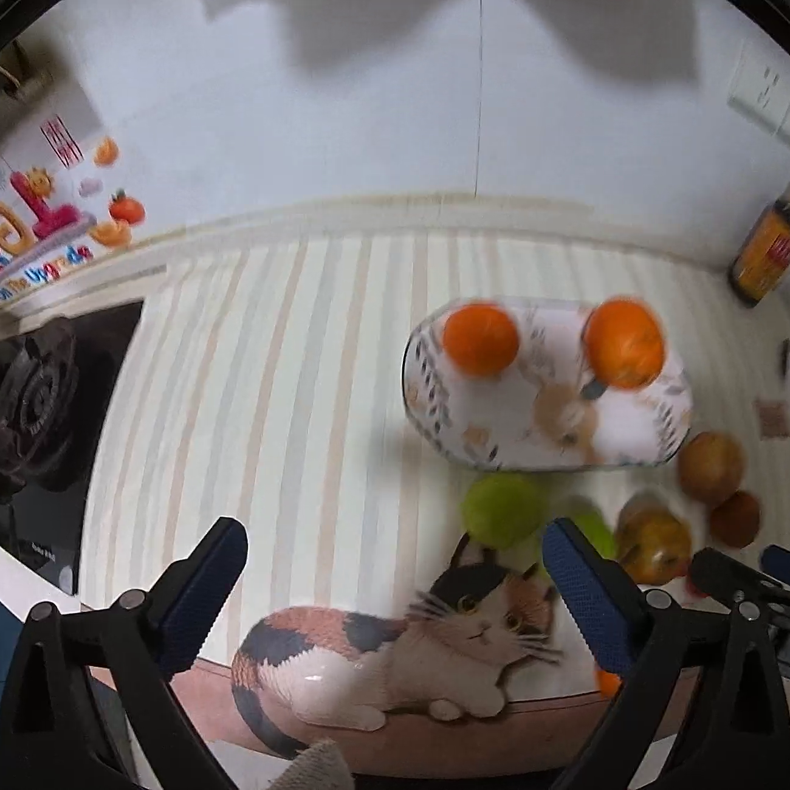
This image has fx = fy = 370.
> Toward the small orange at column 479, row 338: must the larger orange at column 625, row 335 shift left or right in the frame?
left
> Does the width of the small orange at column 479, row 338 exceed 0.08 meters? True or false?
false
